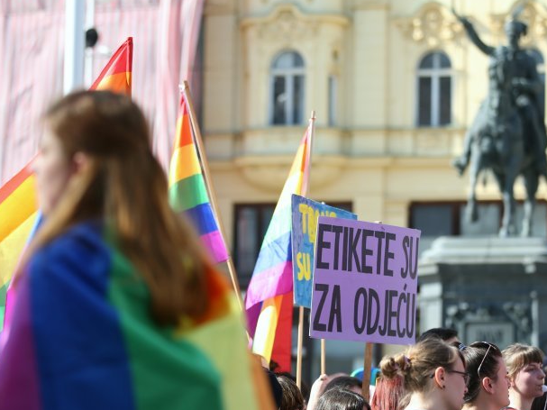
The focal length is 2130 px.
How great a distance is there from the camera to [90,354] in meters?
3.53

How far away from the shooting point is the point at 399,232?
9.85m

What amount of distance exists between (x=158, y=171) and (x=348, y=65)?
4159cm

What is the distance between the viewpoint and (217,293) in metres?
3.76

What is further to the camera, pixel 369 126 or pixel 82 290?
pixel 369 126

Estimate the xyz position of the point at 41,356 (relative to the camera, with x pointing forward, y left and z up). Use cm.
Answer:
(352, 38, -25)

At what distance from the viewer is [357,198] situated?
148 ft

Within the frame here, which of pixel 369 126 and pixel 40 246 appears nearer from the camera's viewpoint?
pixel 40 246

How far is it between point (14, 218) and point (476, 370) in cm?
381

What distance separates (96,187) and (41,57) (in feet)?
127

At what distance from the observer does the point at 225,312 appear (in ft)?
12.3

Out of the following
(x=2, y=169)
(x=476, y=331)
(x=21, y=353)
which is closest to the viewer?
(x=21, y=353)

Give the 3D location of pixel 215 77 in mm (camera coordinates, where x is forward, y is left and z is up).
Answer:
(45705, 1239, 2730)

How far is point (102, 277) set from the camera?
358 cm

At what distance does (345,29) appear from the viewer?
148ft

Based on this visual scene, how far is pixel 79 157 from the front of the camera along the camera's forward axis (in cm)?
373

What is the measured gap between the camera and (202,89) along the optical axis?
45.9 meters

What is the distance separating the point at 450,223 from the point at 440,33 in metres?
3.98

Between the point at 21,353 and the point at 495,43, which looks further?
the point at 495,43

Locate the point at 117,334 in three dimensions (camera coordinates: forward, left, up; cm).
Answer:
(356, 26, -22)

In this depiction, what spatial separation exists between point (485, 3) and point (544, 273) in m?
22.3

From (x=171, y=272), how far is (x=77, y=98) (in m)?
0.40

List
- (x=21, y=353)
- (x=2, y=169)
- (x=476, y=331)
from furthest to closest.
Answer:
(x=2, y=169), (x=476, y=331), (x=21, y=353)
